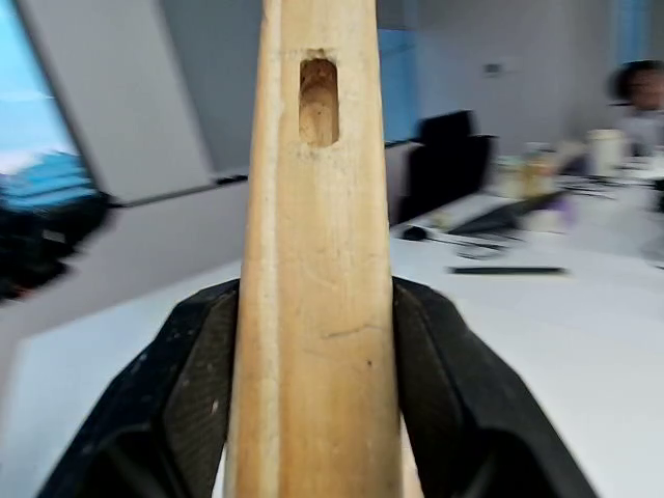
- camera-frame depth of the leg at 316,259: 81 millimetres
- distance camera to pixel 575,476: 44 millimetres
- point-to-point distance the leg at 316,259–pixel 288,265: 7 millimetres
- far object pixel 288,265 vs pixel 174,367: pixel 288,265
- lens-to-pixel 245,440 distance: 71 millimetres
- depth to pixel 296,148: 88 millimetres
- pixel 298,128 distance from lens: 89 millimetres
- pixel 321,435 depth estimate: 70 millimetres
